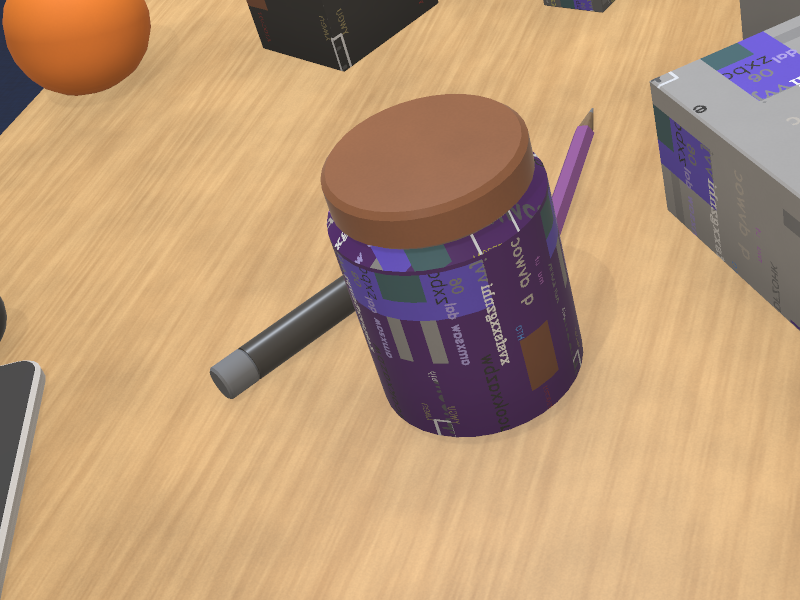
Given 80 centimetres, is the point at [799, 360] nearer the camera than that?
Yes.
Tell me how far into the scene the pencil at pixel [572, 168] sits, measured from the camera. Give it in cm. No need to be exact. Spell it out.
Fifty-five centimetres.
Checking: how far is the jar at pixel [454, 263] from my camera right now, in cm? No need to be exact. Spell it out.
Forty centimetres.
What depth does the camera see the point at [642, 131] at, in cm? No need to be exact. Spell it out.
Fifty-seven centimetres.
